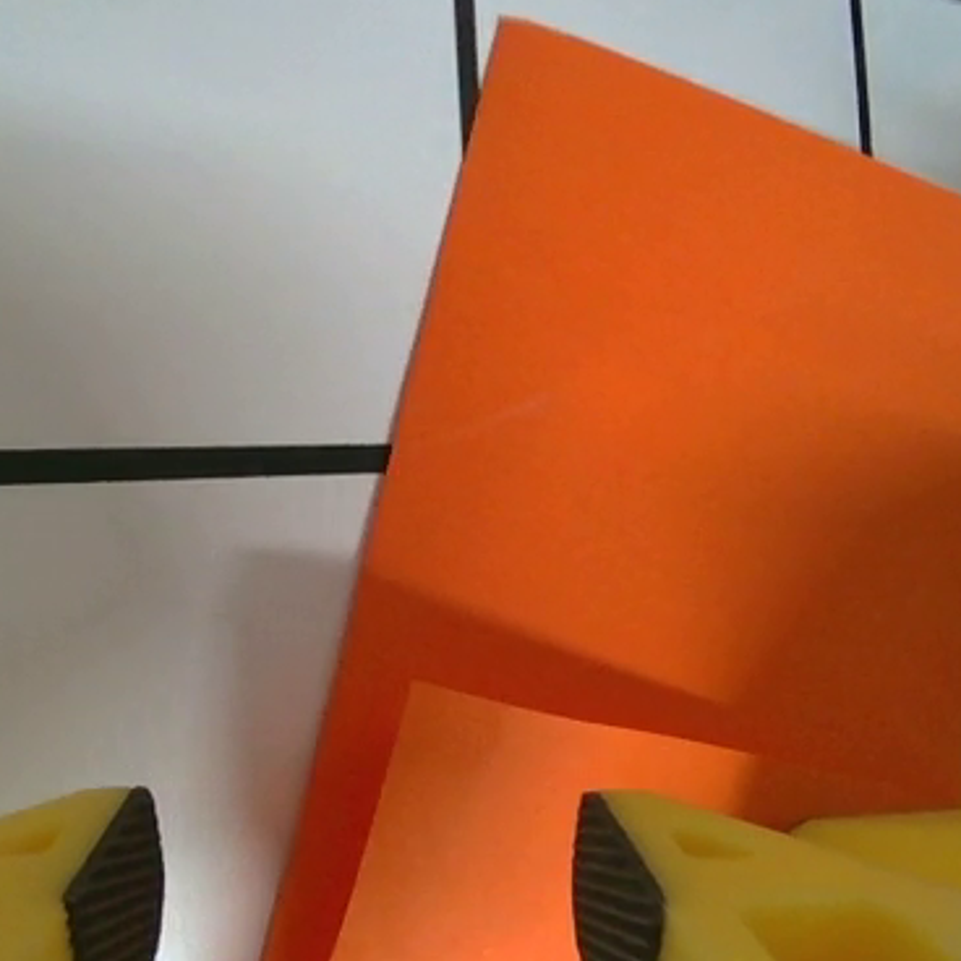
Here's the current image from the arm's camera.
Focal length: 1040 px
Sideways distance, fingertips to the paper at x=698, y=429?
=> right: 5.6 cm
What's the remaining forward stroke to the paper at x=698, y=429?
=> 8.9 cm
